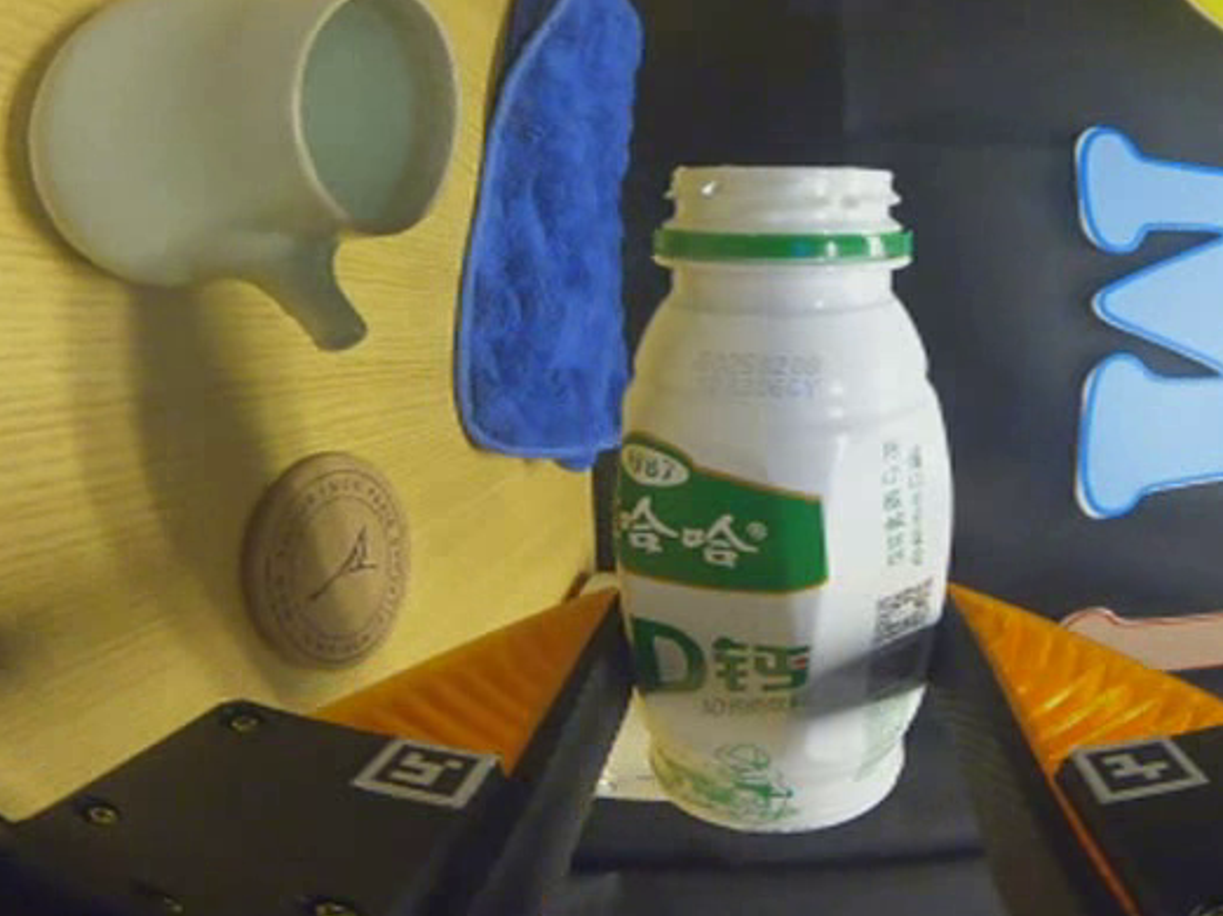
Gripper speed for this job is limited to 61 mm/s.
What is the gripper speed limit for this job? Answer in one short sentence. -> The gripper speed limit is 61 mm/s.
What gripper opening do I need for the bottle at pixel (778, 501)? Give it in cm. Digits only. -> 5.4
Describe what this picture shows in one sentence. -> A white bottle with green labelling stands between the orange and black fingers of a gripper, with a pale mug, a round brown disc and a blue cloth to the left and light blue shapes on a dark surface to the right.
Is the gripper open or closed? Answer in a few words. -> Open, around the bottle.
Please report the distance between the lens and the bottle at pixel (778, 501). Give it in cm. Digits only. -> 10.6
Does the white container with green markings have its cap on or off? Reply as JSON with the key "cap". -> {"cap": "off"}
